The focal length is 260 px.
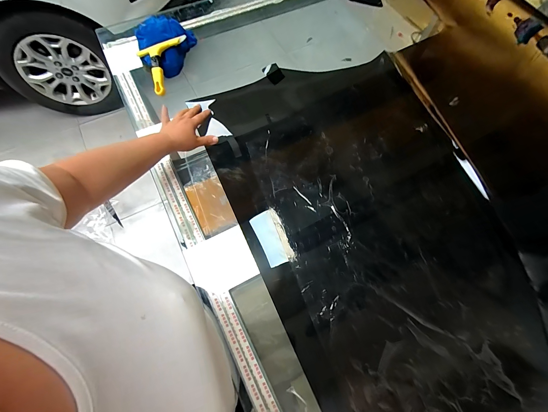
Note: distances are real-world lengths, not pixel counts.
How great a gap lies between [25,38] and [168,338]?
1.782 m

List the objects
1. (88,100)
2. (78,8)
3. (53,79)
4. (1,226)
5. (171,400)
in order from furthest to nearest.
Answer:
(88,100) → (53,79) → (78,8) → (171,400) → (1,226)

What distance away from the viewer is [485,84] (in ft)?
5.193

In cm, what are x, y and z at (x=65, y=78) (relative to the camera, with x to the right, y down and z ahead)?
(-120.3, -72.9, 148.5)

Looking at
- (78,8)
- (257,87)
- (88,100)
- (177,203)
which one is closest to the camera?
(177,203)

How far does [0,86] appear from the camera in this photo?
143.9 cm

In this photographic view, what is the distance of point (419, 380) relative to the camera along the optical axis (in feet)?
1.363

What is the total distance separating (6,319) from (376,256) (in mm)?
497

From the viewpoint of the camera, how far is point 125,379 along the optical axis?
19.9 centimetres

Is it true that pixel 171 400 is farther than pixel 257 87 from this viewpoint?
No

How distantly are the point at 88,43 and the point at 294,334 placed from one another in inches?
68.59

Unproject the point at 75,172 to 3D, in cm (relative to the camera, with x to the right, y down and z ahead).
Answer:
(-29.7, -5.0, 38.4)

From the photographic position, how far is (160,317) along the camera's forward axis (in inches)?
9.73

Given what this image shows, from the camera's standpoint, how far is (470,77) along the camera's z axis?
5.222ft

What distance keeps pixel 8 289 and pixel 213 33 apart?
853 millimetres

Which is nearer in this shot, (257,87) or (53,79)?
(257,87)

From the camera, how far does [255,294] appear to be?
0.764m

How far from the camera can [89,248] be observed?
243mm

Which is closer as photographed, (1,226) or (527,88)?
(1,226)

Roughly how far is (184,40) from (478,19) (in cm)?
171.3

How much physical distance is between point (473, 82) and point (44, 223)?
2.113 metres

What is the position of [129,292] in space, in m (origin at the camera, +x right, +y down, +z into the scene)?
(-0.136, 0.081, 0.239)

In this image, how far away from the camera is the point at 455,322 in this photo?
453 millimetres
